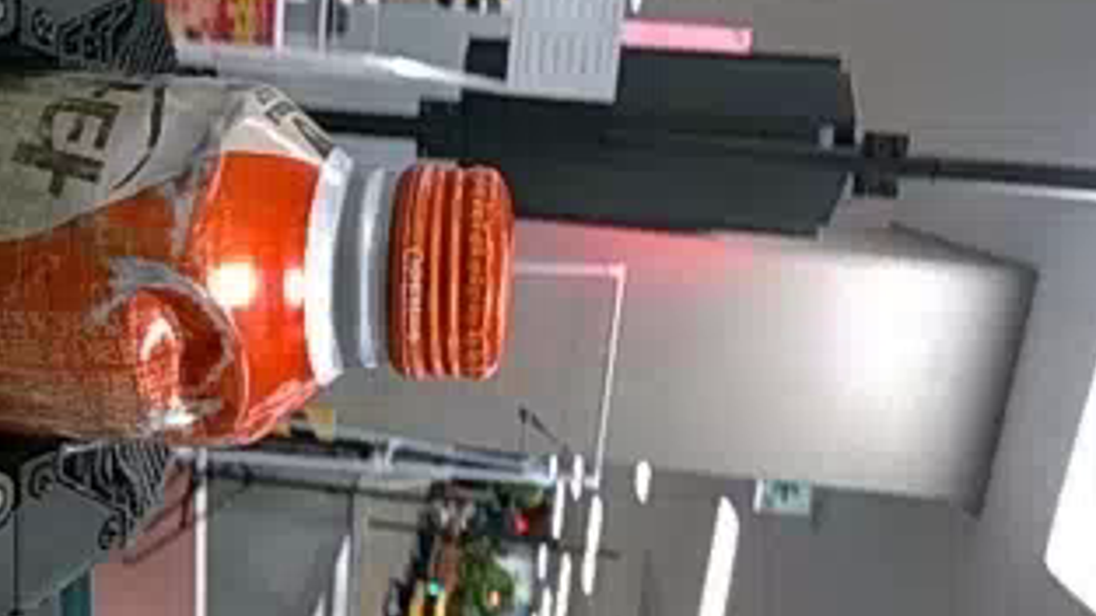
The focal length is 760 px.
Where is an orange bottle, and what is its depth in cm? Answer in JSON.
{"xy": [120, 260], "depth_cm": 11.1}
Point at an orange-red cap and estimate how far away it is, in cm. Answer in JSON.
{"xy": [449, 211], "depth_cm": 12.7}
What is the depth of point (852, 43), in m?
3.364
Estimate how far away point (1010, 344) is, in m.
2.070
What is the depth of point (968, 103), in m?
2.474
